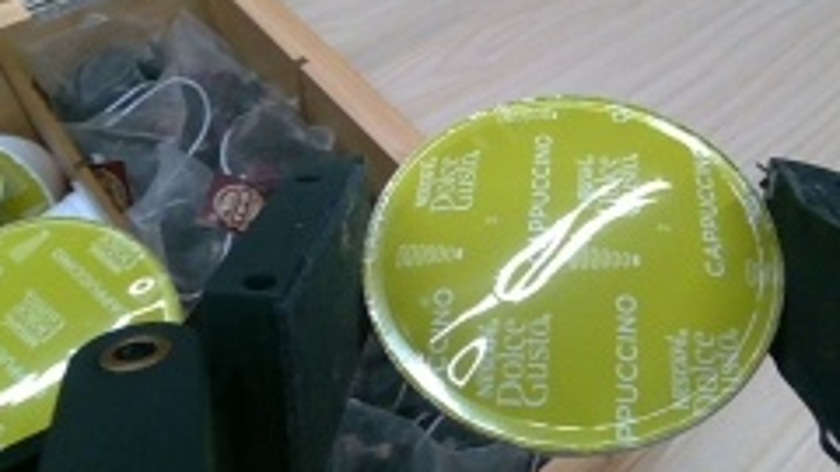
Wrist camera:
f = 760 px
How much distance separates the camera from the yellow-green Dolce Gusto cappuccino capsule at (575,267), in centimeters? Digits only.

8.2

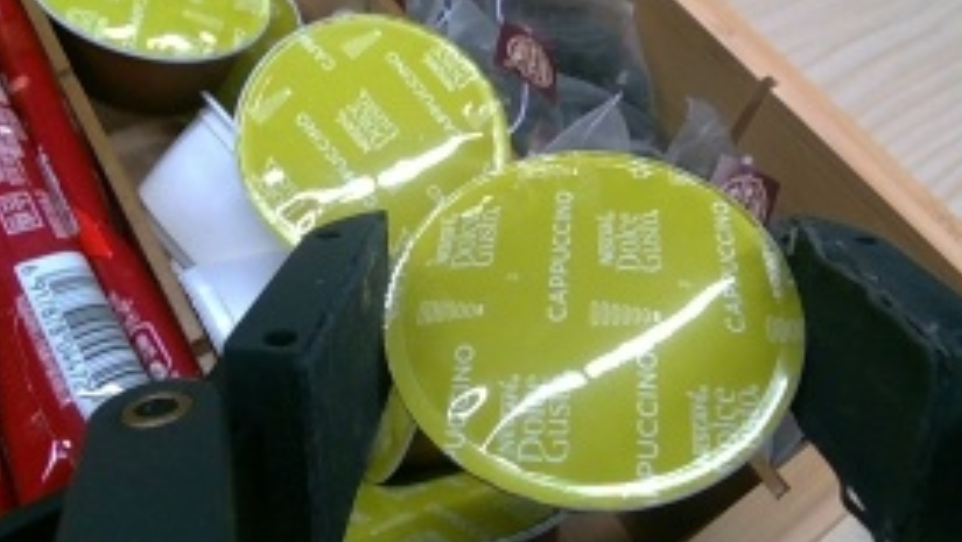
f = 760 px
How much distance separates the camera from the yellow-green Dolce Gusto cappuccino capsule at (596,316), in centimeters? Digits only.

8.2

